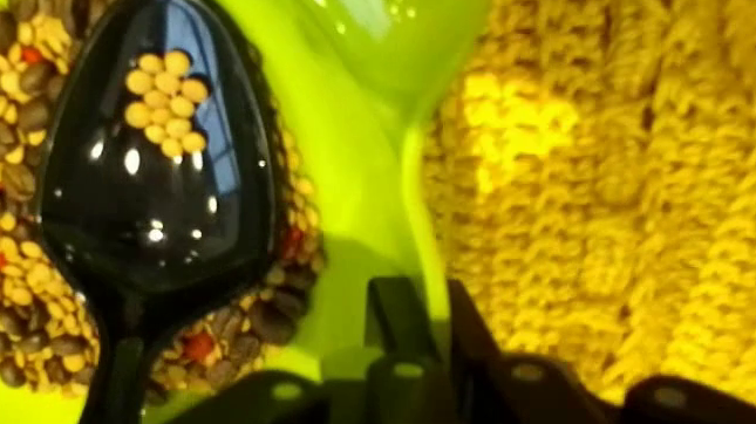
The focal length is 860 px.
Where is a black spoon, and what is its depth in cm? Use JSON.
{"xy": [159, 224], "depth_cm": 20.4}
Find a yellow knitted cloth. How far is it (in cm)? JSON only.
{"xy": [722, 165], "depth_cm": 23.0}
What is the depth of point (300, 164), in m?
0.201
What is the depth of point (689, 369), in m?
0.247
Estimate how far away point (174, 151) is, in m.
0.199
